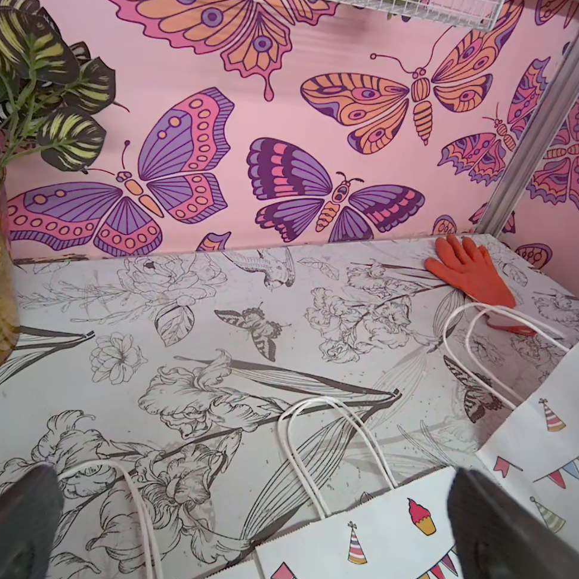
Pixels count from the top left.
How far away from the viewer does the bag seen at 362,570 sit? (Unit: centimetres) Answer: 29.6 centimetres, roughly.
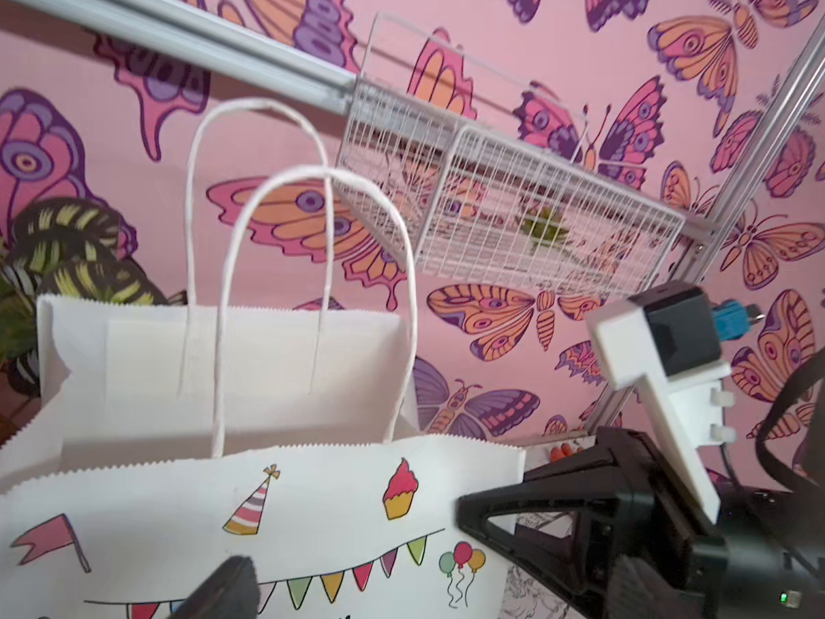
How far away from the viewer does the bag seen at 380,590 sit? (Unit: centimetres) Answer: 21.3 centimetres, roughly.
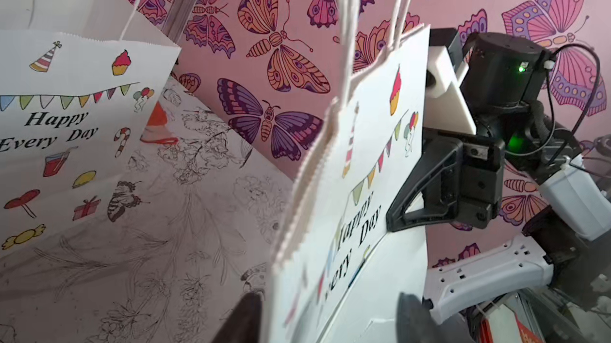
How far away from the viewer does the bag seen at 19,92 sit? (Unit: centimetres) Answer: 26.1 centimetres, roughly.
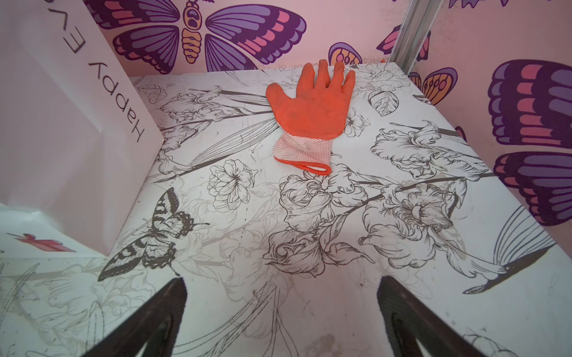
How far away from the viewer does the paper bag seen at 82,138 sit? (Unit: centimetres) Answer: 15.1 centimetres, roughly.
